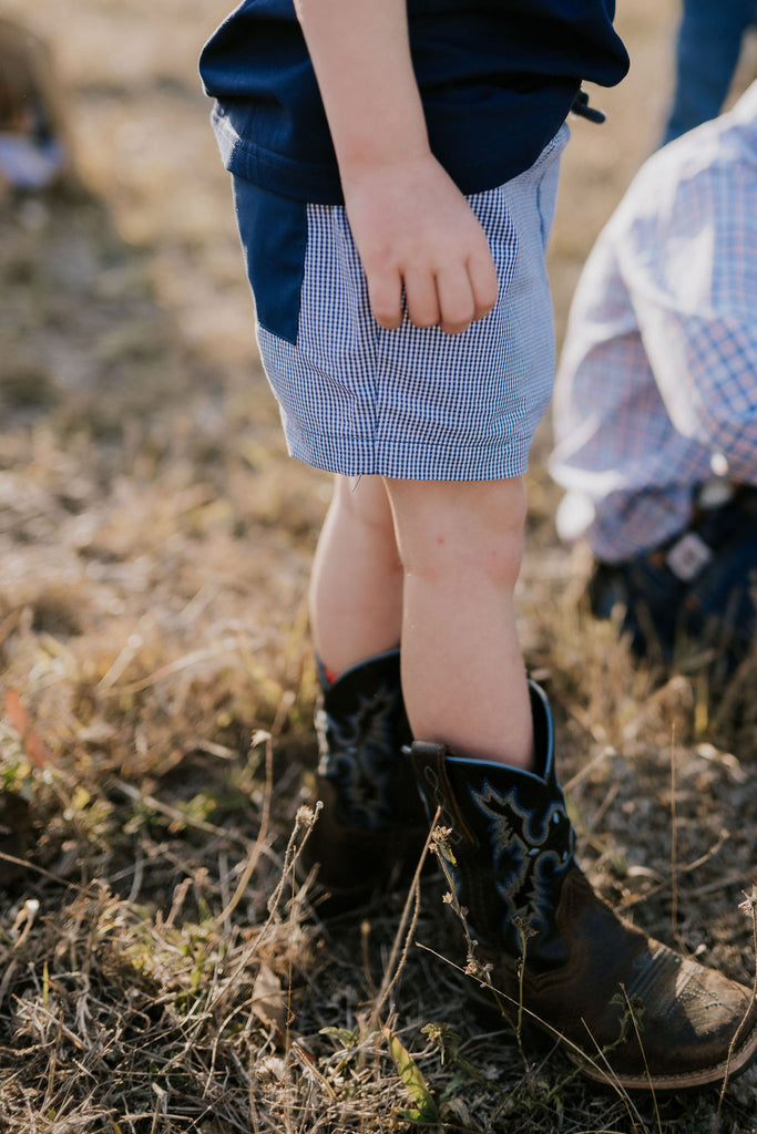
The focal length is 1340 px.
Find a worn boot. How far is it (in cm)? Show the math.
Pixel: (366, 786)
Endpoints: (359, 904), (370, 659)
Size in the image = sqrt((370 - 359)**2 + (904 - 659)**2) = 245 px
Actual size ~ 14.5 cm
Distance = focal length * actual size / size in the image = 1340 * 14.5 / 245 = 79.3 cm
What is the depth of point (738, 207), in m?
0.86
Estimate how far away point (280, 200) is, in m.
0.61
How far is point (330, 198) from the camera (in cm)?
60.2
